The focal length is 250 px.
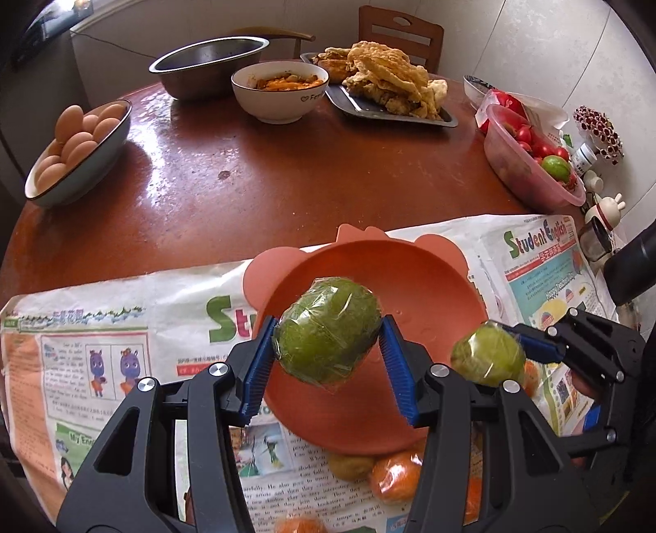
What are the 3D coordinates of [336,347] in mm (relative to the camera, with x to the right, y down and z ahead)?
(4, 35, 100)

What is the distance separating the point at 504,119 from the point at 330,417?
0.477 metres

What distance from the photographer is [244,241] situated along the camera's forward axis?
0.188 meters

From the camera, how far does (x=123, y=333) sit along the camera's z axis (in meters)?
0.133

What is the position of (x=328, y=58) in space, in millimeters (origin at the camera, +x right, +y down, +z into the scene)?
(1, -359, 340)

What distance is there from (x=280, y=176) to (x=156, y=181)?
0.433 ft

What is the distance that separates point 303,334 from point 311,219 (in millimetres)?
124

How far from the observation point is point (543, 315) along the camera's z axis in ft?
0.635

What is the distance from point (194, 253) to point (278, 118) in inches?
7.04

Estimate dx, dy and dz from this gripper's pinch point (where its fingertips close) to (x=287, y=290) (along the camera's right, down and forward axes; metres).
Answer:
(-0.024, -0.018, 0.018)

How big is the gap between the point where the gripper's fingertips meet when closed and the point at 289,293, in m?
0.034

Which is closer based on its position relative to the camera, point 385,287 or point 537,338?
point 537,338

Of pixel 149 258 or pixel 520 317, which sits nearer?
pixel 149 258

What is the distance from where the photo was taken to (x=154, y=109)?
27.4cm

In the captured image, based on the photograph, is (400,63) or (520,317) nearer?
(520,317)

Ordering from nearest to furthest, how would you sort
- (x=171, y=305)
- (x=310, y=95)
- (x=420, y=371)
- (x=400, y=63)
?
(x=420, y=371) < (x=171, y=305) < (x=310, y=95) < (x=400, y=63)

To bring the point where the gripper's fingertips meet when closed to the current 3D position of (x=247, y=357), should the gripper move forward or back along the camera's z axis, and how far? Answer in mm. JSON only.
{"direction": "back", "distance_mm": 43}

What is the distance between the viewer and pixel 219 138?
0.801 feet

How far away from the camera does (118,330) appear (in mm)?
133

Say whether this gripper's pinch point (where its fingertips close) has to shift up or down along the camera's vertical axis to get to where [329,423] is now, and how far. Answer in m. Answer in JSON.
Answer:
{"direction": "down", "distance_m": 0.058}

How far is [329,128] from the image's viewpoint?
0.901 feet

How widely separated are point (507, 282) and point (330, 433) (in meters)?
0.210

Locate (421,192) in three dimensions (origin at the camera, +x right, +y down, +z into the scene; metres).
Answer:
(0.096, -0.072, 0.243)

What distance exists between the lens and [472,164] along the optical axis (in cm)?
29.2

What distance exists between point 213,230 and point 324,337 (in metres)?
0.139

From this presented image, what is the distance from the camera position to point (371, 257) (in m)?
0.173

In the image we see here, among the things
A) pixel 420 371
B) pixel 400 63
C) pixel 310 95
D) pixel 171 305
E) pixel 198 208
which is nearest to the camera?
pixel 420 371
